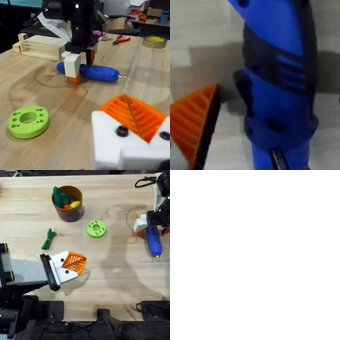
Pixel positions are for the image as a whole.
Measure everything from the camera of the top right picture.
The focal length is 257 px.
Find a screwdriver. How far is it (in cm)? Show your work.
Pixel: (277, 89)
Edges: (238, 89), (317, 83)
Size in the image = sqrt((317 - 238)**2 + (89 - 83)**2) = 79 px
Physical size ~ 5.2 cm
Depth = focal length * physical size / size in the image = 257 * 5.2 / 79 = 16.9 cm
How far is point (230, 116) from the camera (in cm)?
21.7
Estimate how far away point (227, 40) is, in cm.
17.8
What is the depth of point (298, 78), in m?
0.156
